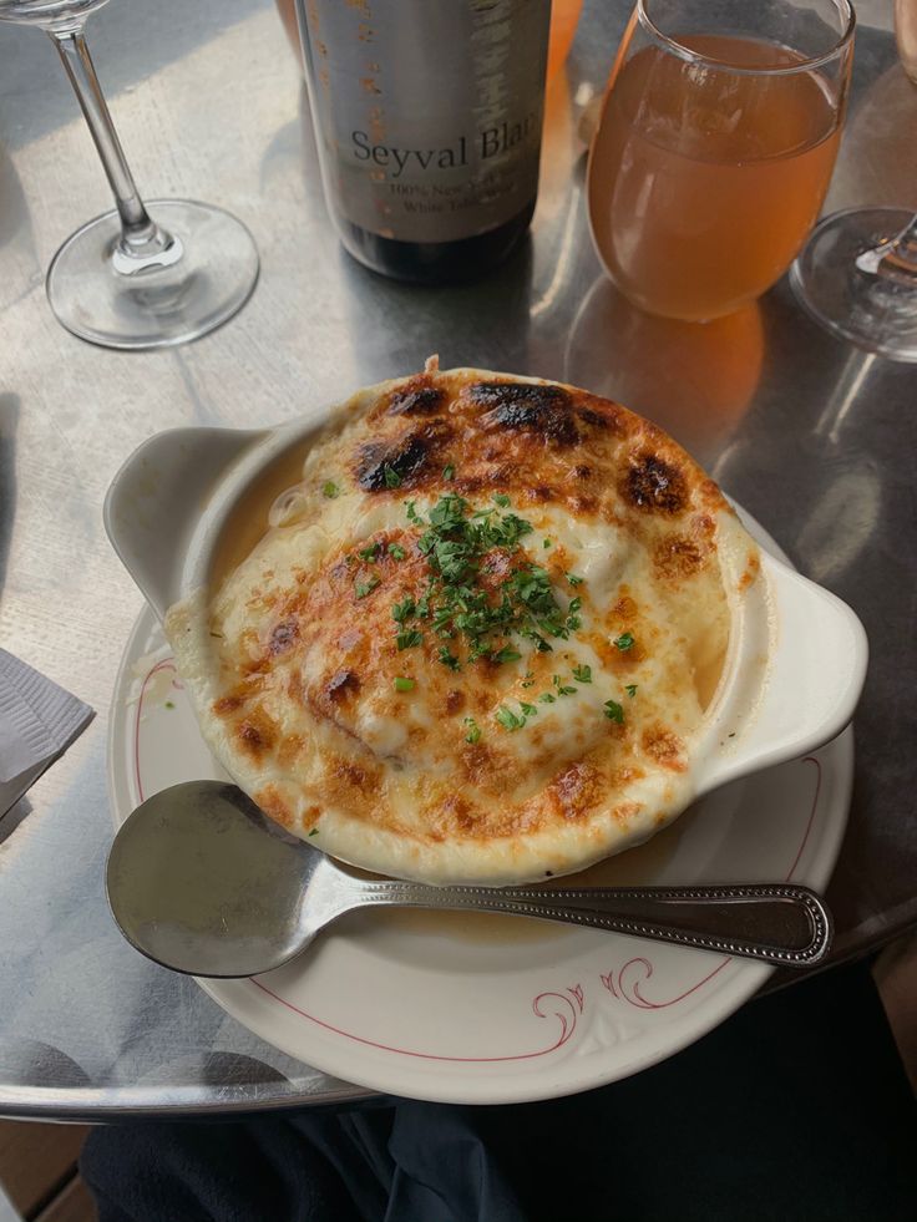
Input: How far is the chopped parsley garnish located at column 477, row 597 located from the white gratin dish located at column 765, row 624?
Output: 0.067 metres
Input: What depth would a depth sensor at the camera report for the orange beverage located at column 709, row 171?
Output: 0.430 metres
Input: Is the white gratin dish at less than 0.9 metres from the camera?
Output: yes
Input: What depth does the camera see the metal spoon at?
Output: 0.367 metres
